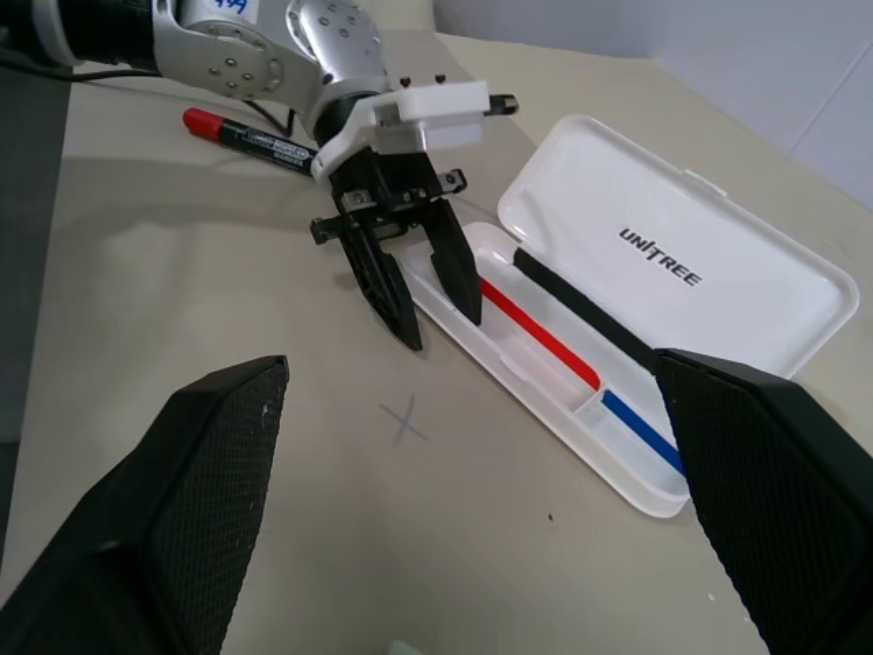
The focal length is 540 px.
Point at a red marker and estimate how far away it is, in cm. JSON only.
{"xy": [208, 126], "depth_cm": 37.1}
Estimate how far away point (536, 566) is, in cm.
20.9
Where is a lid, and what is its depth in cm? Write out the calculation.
Pixel: (649, 239)
Opposite edges: (529, 163), (812, 353)
Apparent size = sqrt((812 - 529)^2 + (353 - 163)^2) = 341 px
True size ≈ 18.5 cm
Distance from the camera = focal length * true size / apparent size = 540 * 18.5 / 341 = 29.3 cm
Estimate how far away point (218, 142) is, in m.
0.379
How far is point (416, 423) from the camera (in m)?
0.250
